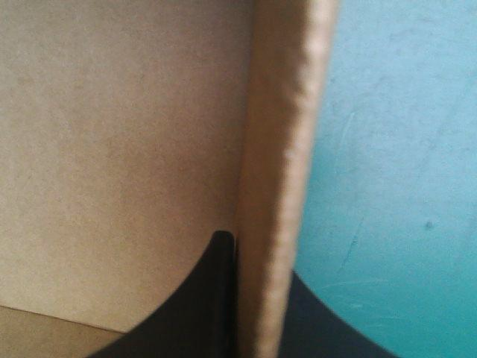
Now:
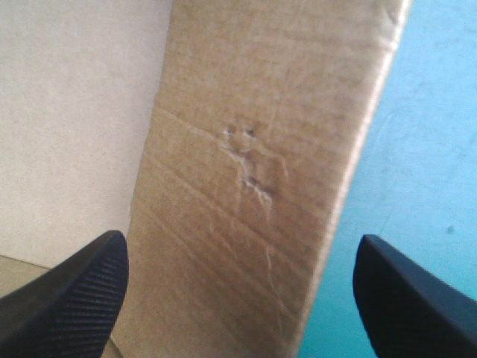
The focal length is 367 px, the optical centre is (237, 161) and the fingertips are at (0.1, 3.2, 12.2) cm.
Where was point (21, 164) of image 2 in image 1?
out of view
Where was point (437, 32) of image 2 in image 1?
[391, 24]
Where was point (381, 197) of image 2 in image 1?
[353, 198]
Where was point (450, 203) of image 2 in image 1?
[426, 198]
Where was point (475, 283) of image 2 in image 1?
[460, 277]
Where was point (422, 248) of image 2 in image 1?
[402, 247]
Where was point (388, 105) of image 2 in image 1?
[349, 103]
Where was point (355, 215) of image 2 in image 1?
[328, 219]
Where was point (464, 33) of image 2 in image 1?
[419, 22]
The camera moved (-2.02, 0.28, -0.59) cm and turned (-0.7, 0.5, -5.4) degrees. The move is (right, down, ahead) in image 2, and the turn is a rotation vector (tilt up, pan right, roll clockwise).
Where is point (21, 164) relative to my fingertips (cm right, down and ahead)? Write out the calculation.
In image 1: out of view, so can't triangulate
Depth ≈ 21.0 cm
Right of the camera ≈ -12.2 cm
Down from the camera ≈ 0.2 cm
From the fingertips = (right, down, depth) − fingertips = (-12.2, 0.2, 21.0) − (0.1, 3.2, 12.2) = (-12.3, -3.0, 8.8) cm
Would closing now pinch that exact spot? no
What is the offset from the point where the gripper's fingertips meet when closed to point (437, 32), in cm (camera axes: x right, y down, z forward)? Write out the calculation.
In image 1: (391, 24)
Lens distortion: small
Without the rotation = (391, 24) rotated by (0.7, -0.5, 5.4) degrees = (400, 34)
Shift in x = 400 − 437 = -37 px
Pixels from centre = 400 − 237 = 163 px
Depth = (focal length × move right − pixels from centre × move ahead) / shift = (367 × (-2.02) − 163 × (-0.59)) / (-37) = (-741.34 − (-96.17)) / (-37) = -645.17 / (-37) = 17.4 cm
Right of the camera = (x − centre x) × depth / focal length = (437 − 237) × 17.4 / 367 = 9.5 cm
Down from the camera = (y − centre y) × depth / focal length = (32 − 161) × 17.4 / 367 = -6.1 cm
From the fingertips = (right, down, depth) − fingertips = (9.5, -6.1, 17.4) − (0.1, 3.2, 12.2) = (9.4, -9.3, 5.2) cm
Would closing now pinch that exact spot? no
